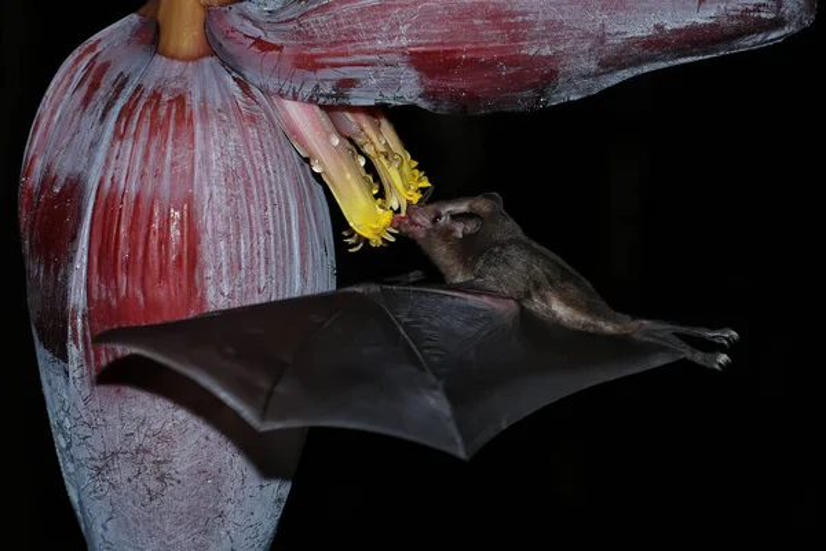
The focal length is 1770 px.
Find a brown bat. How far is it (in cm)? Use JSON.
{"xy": [426, 343], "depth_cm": 38.4}
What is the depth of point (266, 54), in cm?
36.8
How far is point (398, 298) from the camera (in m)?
0.40
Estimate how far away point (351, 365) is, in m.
0.37
